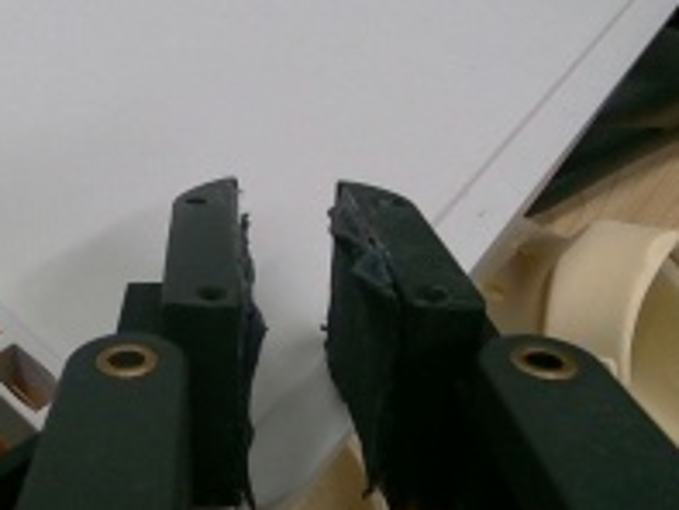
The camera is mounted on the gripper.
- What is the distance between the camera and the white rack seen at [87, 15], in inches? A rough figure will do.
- ~6 inches
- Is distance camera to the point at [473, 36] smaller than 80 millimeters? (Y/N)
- N
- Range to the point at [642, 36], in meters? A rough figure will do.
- ~0.19 meters
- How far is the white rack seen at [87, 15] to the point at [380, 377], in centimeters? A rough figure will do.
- ~11 centimeters
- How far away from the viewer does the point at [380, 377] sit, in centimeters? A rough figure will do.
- ~8 centimeters
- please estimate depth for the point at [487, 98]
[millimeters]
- ~165 millimeters
